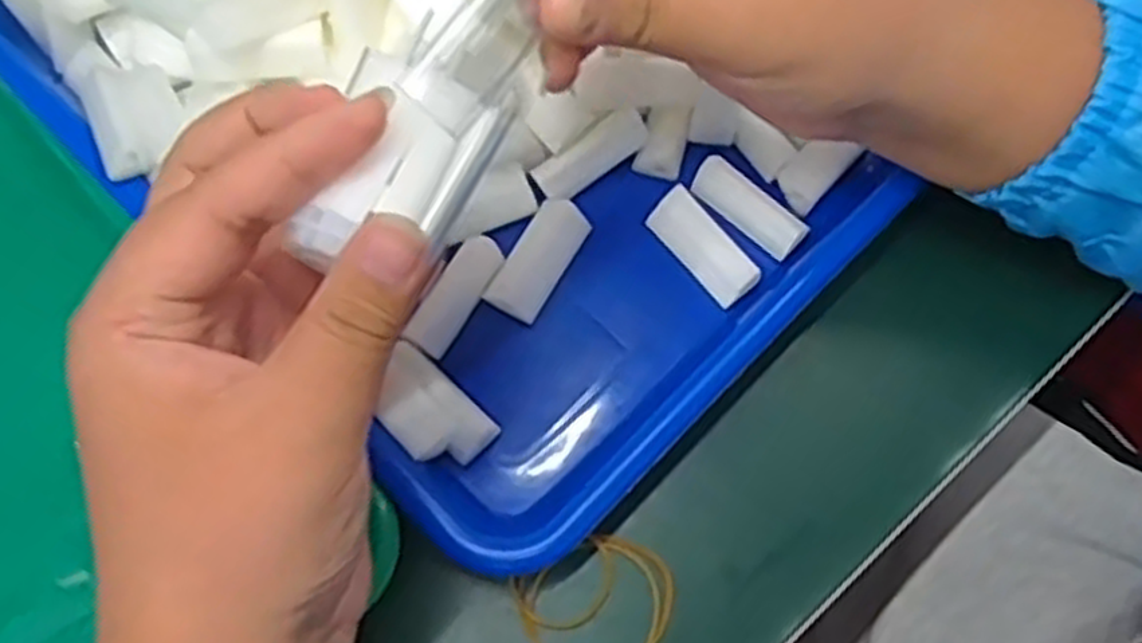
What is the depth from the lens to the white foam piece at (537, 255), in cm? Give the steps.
Edges: (574, 204), (505, 315)
Actual size across the line of sight: about 4.8 cm
Size in the image = sqrt((574 - 505)^2 + (315 - 204)^2) = 131 px
Focal length: about 960 px
Distance = focal length * actual size / size in the image = 960 * 4.8 / 131 = 35.2 cm
